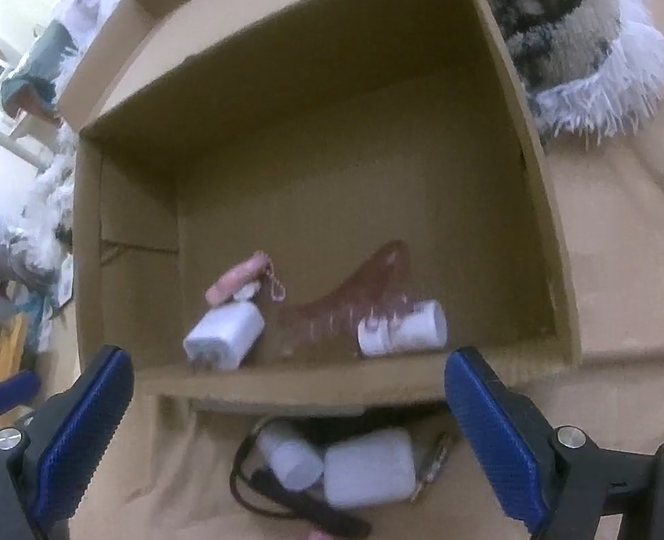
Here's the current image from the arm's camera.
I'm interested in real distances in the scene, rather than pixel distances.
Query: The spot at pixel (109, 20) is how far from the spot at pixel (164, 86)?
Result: 16.6 cm
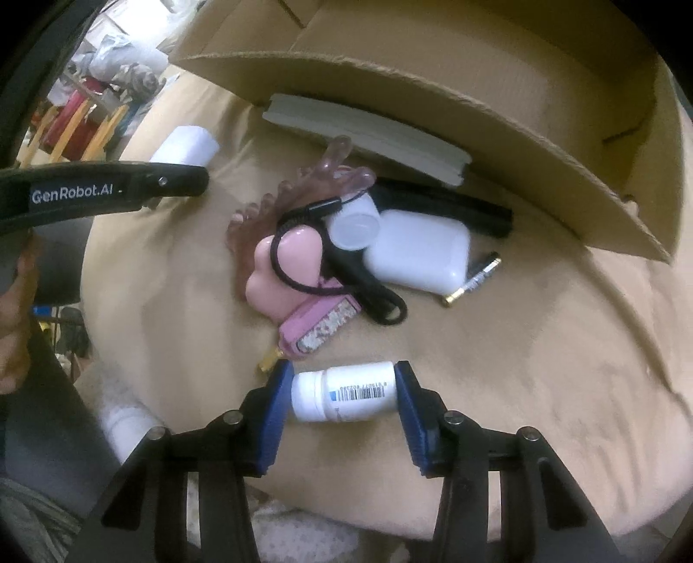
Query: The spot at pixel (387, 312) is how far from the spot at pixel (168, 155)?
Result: 16.6 cm
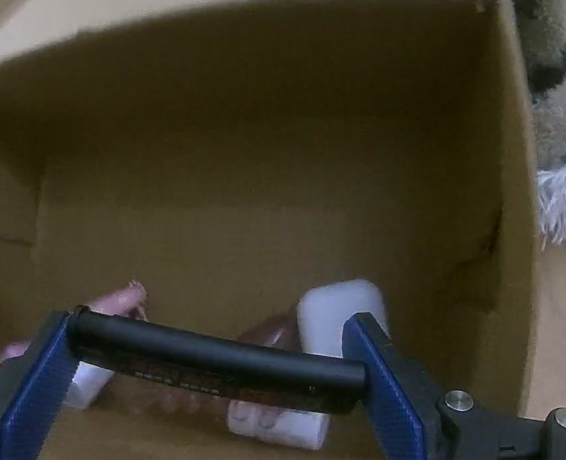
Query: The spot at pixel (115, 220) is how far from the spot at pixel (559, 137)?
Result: 27.4 cm
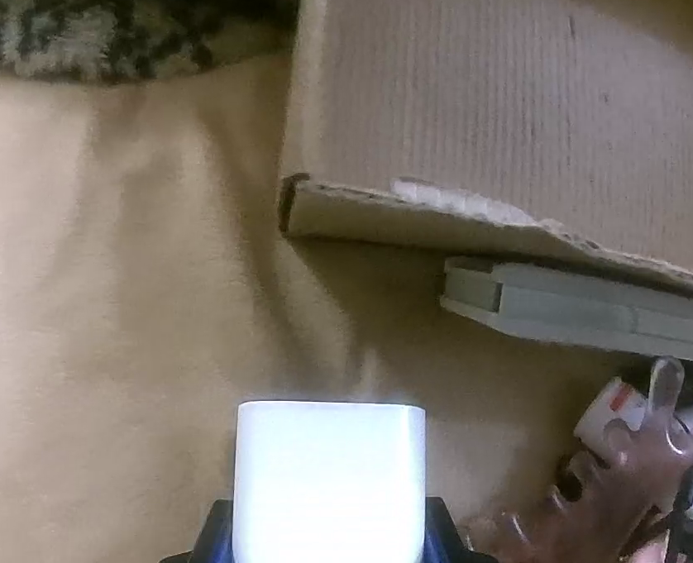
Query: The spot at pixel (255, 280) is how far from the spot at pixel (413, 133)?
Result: 7.5 cm
